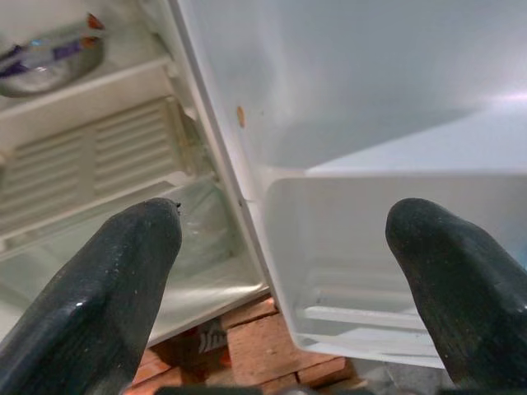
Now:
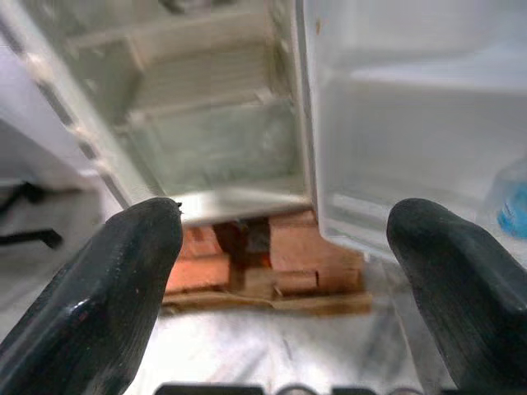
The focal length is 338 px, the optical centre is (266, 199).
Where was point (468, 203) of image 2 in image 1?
hidden
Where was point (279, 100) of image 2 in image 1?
[199, 180]
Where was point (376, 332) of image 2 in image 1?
out of view
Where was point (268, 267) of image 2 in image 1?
[231, 367]
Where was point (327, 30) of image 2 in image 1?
[254, 115]
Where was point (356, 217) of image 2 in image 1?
[338, 328]
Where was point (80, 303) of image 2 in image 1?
on the gripper
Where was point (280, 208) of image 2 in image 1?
[230, 304]
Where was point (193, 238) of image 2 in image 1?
hidden
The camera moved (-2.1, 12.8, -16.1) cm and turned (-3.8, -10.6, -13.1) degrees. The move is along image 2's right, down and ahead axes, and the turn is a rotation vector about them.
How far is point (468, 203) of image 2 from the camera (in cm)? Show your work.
In image 1: hidden, so can't triangulate
Estimated depth ≈ 51.6 cm
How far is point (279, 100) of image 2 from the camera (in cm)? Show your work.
In image 1: (199, 180)
Lens distortion: small
With the camera's turn undone = (199, 180) rotated by (3.8, 10.6, 13.1) degrees = (270, 151)
Parallax in y = 151 - 100 = 51 px
Pixels from centre = 151 - 199 = -48 px
Depth = (focal length × move down - pixels from centre × move ahead) / parallax = (338 × 12.8 - (-48) × (-16.1)) / 51 = (4326.4 - 772.8) / 51 = 3553.6 / 51 = 69.7 cm
